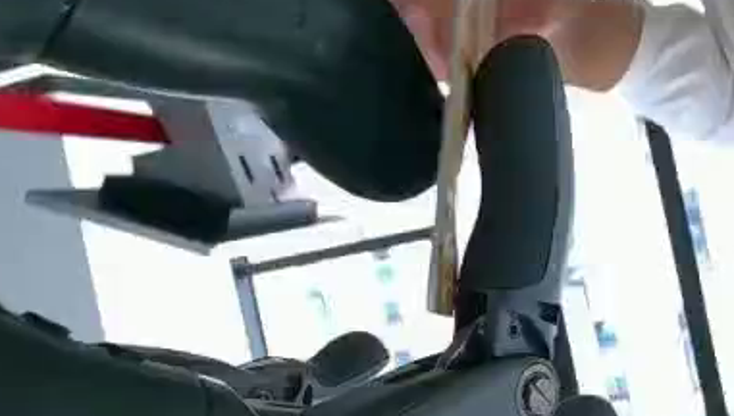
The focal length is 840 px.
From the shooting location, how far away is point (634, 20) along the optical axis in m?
0.829

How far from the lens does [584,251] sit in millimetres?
3403

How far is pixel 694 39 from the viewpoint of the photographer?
0.821 metres

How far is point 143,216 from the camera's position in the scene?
123.5 cm

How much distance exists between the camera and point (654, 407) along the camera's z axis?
10.686 feet
